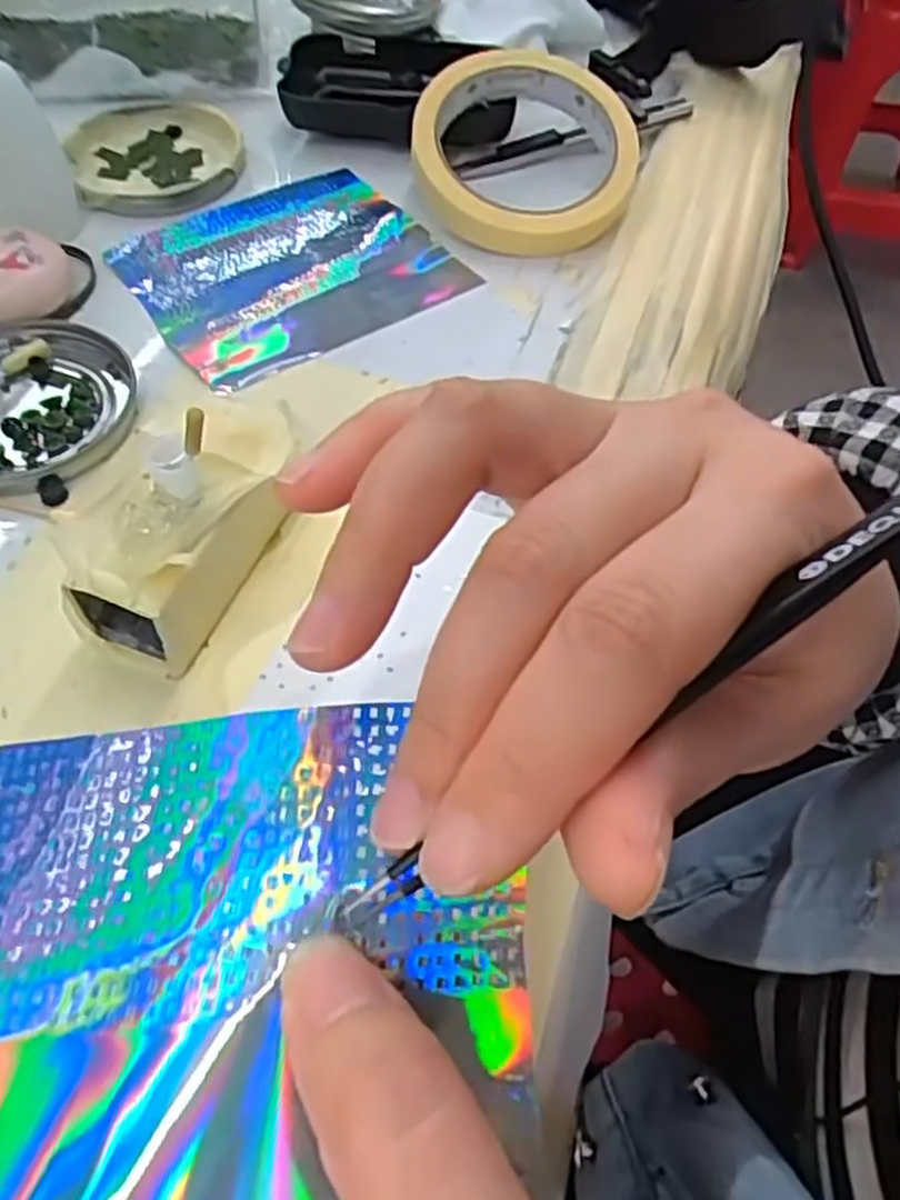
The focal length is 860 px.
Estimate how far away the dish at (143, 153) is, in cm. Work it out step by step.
Edges: (69, 164), (245, 149)
True span ≈ 8.2 cm
Span in the image = √((245 - 69)² + (164 - 149)²) = 177 px
Distance from the camera = focal length × true span / span in the image = 860 × 8.2 / 177 = 39.8 cm
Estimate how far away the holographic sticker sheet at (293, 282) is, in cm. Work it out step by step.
Edges: (106, 254), (480, 284)
True span ≈ 15.8 cm
Span in the image = √((480 - 106)² + (284 - 254)²) = 375 px
Distance from the camera = focal length × true span / span in the image = 860 × 15.8 / 375 = 36.2 cm
